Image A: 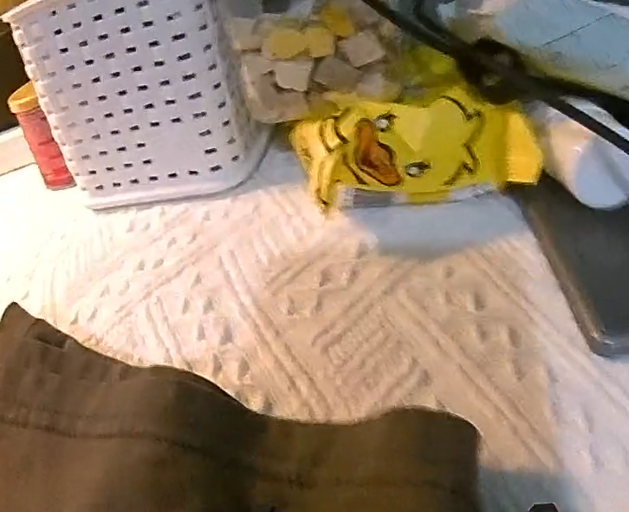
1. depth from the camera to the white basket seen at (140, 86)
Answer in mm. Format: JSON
{"answer_mm": 216}
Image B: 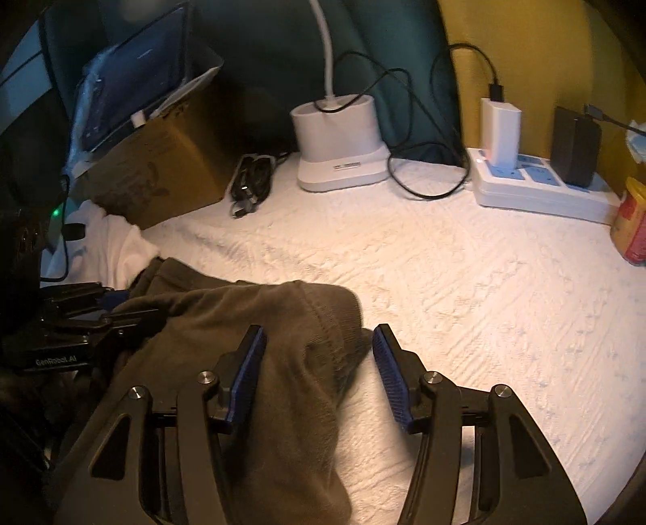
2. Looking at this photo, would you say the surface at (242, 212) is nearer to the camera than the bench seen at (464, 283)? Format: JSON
{"answer": false}
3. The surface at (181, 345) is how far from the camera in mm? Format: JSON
{"answer_mm": 134}
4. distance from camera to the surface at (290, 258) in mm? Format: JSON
{"answer_mm": 187}
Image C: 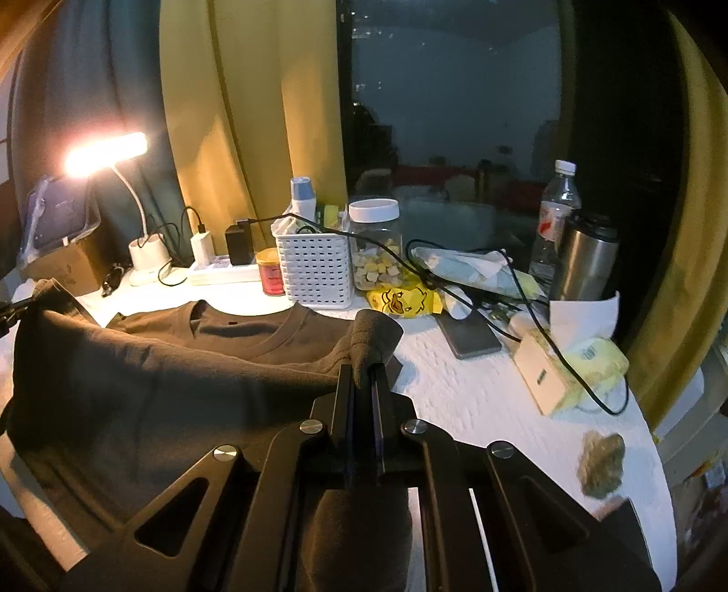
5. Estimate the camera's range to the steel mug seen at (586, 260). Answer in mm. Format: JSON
{"answer_mm": 264}
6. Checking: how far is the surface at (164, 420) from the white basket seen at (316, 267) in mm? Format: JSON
{"answer_mm": 259}
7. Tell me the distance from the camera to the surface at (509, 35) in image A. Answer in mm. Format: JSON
{"answer_mm": 157}
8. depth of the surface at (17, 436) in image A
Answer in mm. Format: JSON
{"answer_mm": 143}
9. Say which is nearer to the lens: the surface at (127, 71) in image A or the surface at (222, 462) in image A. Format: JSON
{"answer": "surface at (222, 462) in image A"}
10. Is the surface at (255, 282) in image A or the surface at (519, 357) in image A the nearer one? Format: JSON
{"answer": "surface at (519, 357) in image A"}
